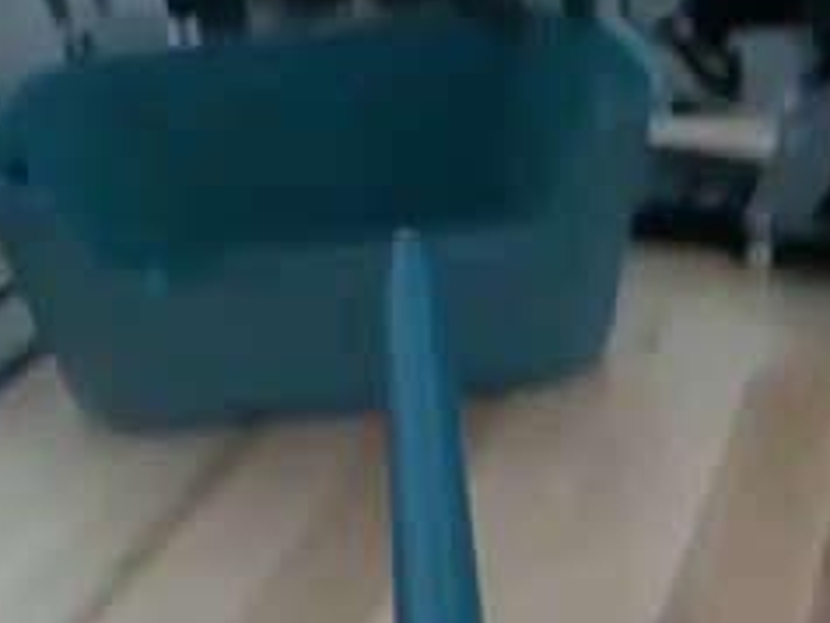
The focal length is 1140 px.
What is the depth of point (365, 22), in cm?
54.6
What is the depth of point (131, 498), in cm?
45.6
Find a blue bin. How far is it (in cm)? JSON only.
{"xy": [201, 180], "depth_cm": 58.2}
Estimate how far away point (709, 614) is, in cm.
36.8
